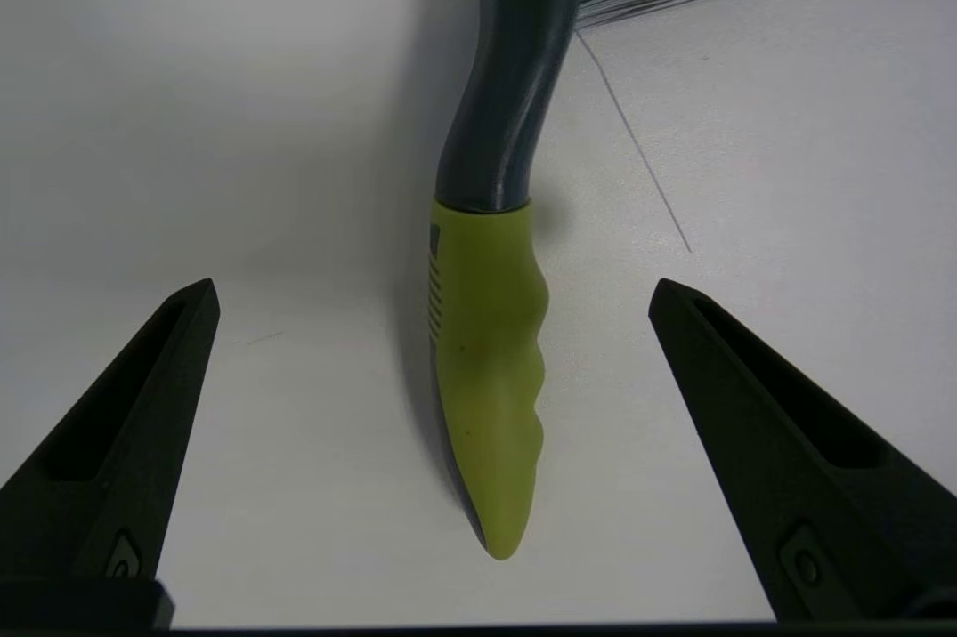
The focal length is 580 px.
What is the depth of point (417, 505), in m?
0.192
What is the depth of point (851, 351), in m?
0.168
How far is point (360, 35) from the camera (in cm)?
13.5
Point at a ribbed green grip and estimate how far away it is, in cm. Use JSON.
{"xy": [486, 279], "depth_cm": 12.6}
